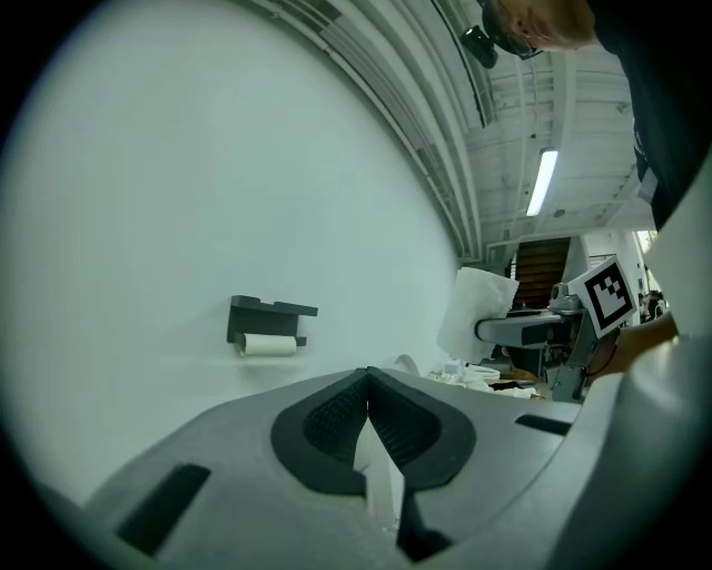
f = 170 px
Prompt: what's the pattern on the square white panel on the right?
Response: It has a black-and-white blocky fiducial marker with a thick black border.

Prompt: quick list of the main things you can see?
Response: Gripper fingers, wall holder with a roll, person, marker board, ceiling light, pipes

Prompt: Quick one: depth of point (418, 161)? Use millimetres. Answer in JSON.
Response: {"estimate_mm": 1327}

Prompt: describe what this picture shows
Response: A fisheye wrist view of a gripper with black fingers facing a white wall with a dark paper roll holder, with a person and another device carrying a marker on the right.

